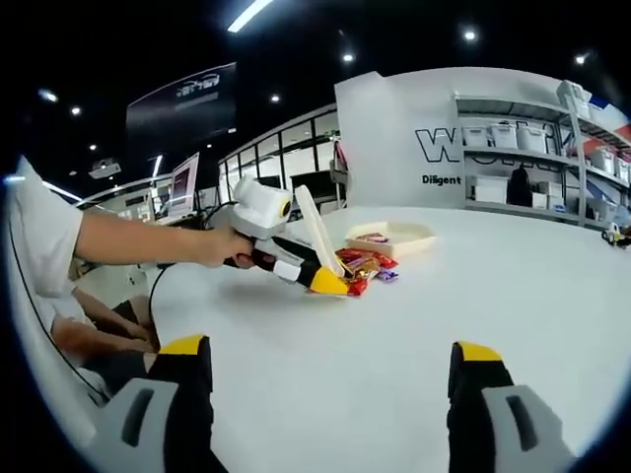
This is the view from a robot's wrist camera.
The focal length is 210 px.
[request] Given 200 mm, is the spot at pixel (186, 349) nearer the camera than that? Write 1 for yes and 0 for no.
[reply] 1
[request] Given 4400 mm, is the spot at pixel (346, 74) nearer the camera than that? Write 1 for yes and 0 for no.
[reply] 1
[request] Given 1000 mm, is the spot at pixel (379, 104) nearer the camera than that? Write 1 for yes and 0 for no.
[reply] 0
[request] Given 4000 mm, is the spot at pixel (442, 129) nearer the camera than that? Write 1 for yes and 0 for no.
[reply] 1
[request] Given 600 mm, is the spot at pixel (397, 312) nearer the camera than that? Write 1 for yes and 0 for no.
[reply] 1
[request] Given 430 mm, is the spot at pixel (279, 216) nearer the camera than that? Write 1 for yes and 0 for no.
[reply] 1
